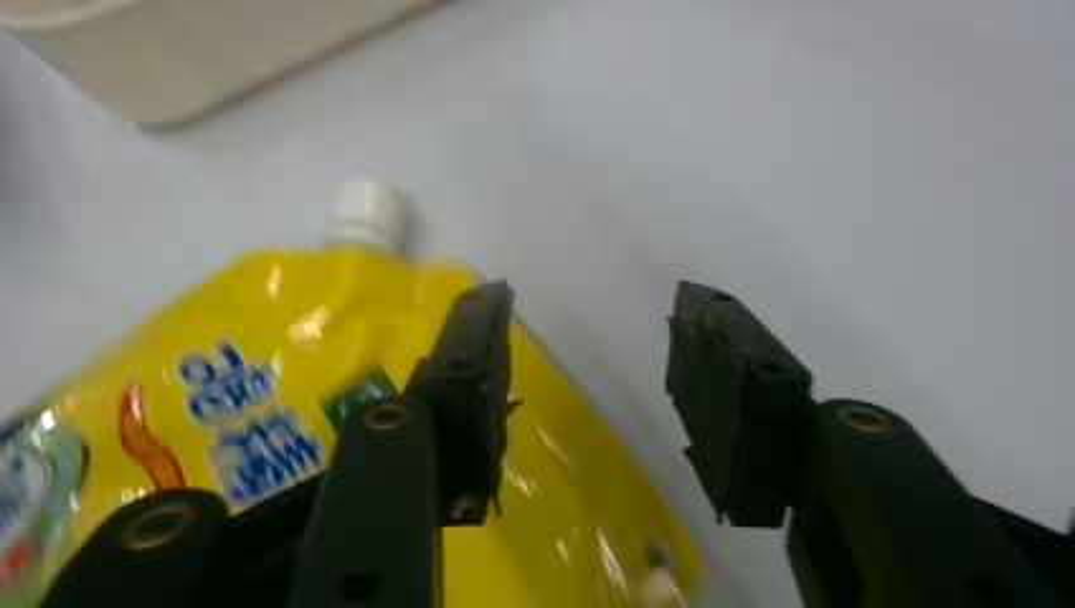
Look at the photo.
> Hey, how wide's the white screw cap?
2.4 cm wide.
